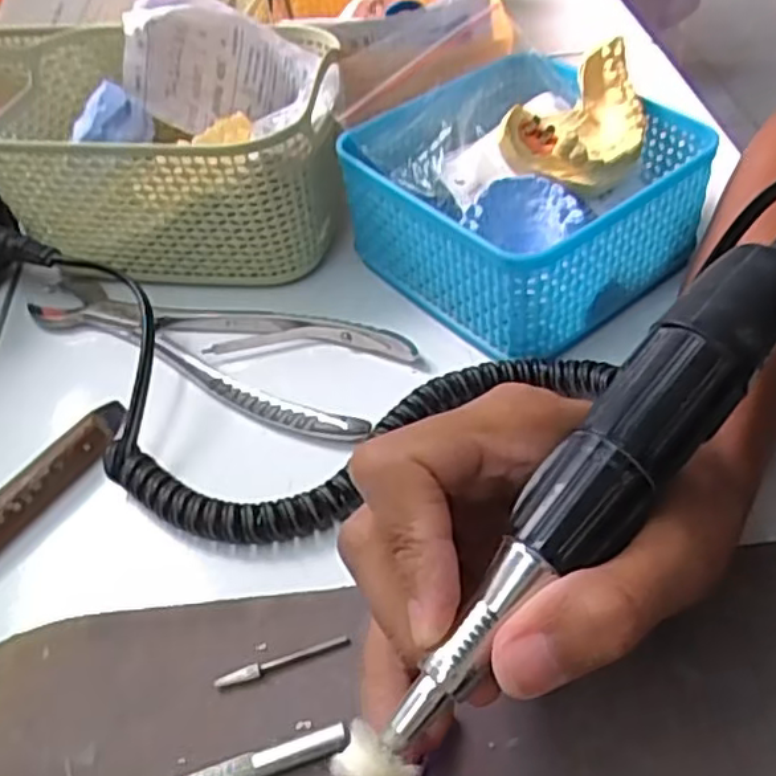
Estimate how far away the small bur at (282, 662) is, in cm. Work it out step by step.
Edges: (213, 684), (350, 641)
True size ~ 4.7 cm
Apparent size = sqrt((350 - 213)**2 + (684 - 641)**2) = 144 px
Focal length ~ 800 px
Distance = focal length * true size / apparent size = 800 * 4.7 / 144 = 26.1 cm
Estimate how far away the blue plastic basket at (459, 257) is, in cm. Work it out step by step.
Edges: (336, 152), (716, 152)
True size ~ 17.9 cm
Apparent size = 716 - 336 = 380 px
Distance = focal length * true size / apparent size = 800 * 17.9 / 380 = 37.7 cm
